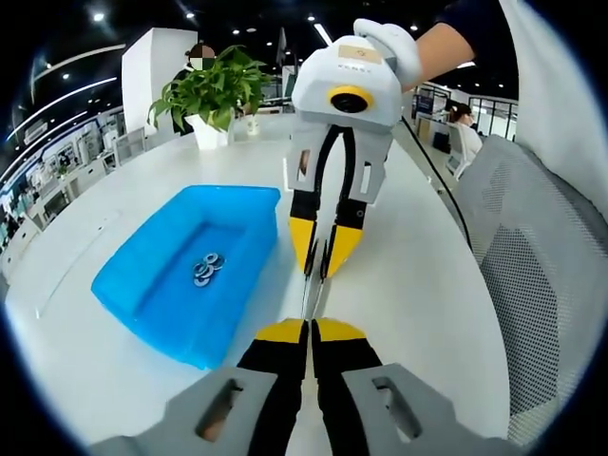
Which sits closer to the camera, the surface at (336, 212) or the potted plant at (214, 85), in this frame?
the surface at (336, 212)
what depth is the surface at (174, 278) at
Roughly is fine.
roughly 16 cm
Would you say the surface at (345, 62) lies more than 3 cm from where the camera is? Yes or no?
yes
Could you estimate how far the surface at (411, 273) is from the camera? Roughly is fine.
roughly 17 cm
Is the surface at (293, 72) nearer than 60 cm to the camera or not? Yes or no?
no
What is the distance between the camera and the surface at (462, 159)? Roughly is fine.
roughly 141 cm
